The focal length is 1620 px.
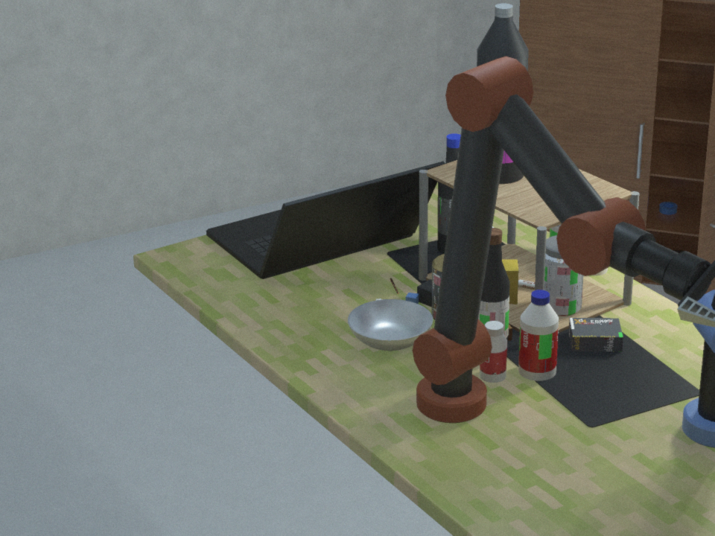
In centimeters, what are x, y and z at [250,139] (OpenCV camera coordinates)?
(-35.8, -43.0, 541.4)

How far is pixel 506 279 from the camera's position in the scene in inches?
105.18

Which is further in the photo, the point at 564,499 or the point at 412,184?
the point at 412,184

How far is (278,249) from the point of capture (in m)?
2.952

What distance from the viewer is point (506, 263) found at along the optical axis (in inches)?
113.60

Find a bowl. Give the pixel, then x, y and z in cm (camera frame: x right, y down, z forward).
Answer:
(389, 323), at (5.7, 9.7, 283.4)

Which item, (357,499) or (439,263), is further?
(357,499)

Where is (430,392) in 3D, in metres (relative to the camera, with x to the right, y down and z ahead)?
(0.116, 0.199, 2.576)

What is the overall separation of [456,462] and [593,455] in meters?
0.211

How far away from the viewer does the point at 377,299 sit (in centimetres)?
291.8

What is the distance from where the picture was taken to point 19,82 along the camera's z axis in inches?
195.41

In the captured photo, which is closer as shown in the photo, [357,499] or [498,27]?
[498,27]

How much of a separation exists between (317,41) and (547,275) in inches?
106.57

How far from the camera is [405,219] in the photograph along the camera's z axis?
10.164 feet

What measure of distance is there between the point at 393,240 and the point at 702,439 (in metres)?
0.860

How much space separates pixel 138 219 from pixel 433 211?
88.90 inches

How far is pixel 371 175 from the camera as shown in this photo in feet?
18.677

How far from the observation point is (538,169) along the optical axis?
2264 mm
